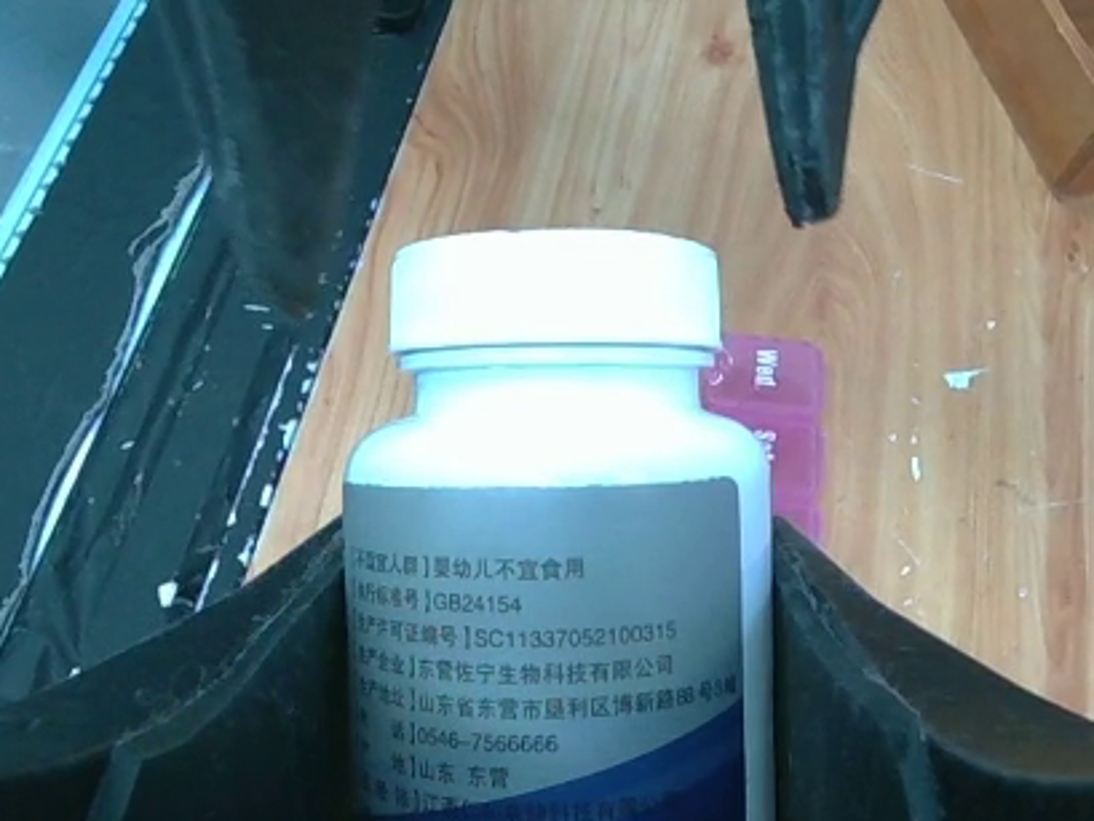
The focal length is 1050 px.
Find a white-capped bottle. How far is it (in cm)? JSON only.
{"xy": [555, 680], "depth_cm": 9.9}
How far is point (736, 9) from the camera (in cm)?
45.4
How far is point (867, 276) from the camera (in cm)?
39.8
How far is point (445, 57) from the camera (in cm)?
42.7
